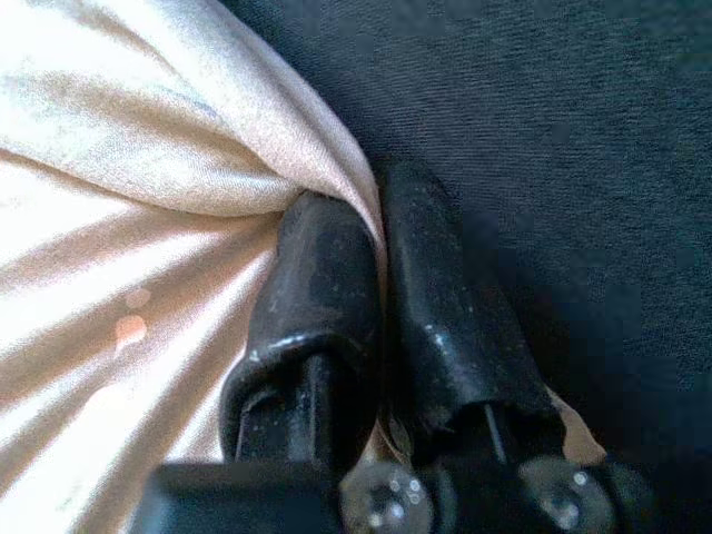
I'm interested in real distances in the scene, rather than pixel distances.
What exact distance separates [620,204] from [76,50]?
0.10 metres

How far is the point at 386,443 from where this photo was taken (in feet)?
0.21

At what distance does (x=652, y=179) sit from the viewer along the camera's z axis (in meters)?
0.08

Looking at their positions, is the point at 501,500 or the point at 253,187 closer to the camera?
the point at 501,500

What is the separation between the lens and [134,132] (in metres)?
0.08

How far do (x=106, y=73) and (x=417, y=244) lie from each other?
6.2 centimetres

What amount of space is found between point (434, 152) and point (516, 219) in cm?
2.2

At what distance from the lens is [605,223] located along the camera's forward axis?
89 mm

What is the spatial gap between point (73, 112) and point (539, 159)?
0.282 ft

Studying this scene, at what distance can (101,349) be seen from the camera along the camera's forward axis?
0.08 m

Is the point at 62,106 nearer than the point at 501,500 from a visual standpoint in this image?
No

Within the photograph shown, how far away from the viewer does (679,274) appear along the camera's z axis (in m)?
0.09

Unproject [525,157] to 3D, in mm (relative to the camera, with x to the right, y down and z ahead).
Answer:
(33, -20, 87)

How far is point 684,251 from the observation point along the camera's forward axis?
0.09m

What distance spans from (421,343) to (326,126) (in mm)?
40

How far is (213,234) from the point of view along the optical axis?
0.272 ft

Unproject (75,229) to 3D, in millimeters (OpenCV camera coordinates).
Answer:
(-51, -6, 83)

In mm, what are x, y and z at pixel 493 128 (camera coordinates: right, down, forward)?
(27, -25, 86)

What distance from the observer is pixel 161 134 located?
0.08m
